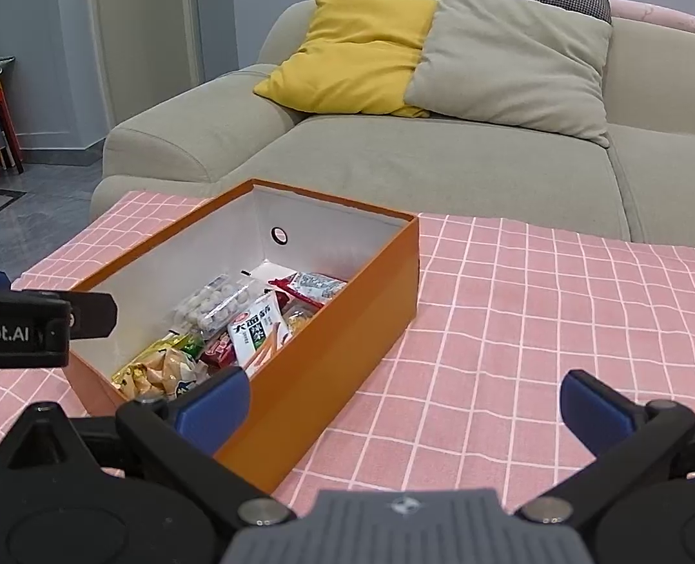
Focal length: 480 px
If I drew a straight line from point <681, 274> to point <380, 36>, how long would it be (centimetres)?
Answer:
Around 88.6 centimetres.
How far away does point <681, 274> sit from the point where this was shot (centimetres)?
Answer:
It's about 52.1 centimetres away.
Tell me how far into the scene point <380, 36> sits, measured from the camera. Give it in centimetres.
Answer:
Approximately 106.6 centimetres.
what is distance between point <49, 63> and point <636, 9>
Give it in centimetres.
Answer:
It comes to 254.5 centimetres.
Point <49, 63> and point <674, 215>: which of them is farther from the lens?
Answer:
That would be point <49, 63>.
